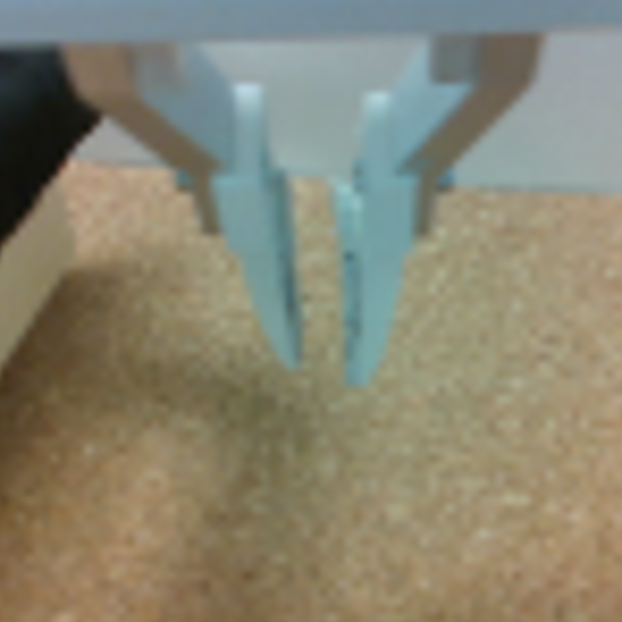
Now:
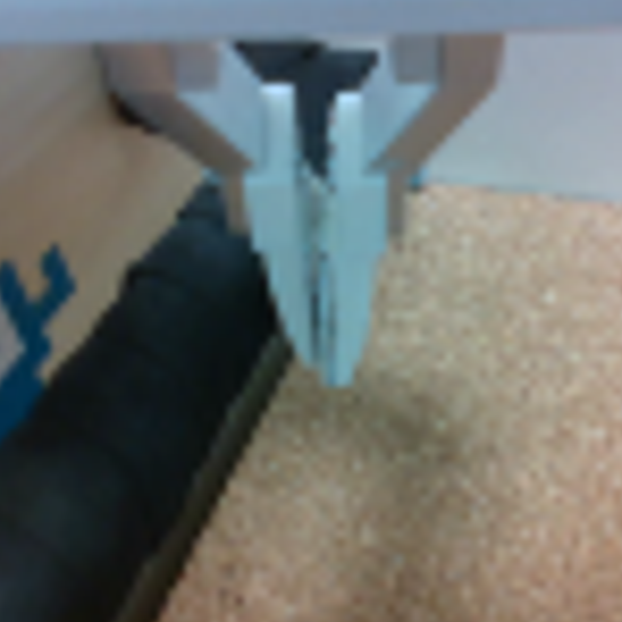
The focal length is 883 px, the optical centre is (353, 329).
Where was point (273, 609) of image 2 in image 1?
out of view
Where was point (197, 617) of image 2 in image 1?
out of view
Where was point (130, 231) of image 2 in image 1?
out of view
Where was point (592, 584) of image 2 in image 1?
out of view
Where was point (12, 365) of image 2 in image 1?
out of view
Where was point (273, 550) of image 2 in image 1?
out of view
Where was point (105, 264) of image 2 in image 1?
out of view
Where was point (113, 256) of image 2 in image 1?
out of view
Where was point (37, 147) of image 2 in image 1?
out of view
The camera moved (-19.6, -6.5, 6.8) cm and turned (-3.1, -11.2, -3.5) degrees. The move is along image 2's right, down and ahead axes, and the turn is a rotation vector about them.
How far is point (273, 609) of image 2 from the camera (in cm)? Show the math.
Match in image 1: out of view, so can't triangulate
Estimated depth ≈ 29.5 cm
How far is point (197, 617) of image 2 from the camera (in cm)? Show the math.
Match in image 1: out of view, so can't triangulate
Estimated depth ≈ 29.6 cm
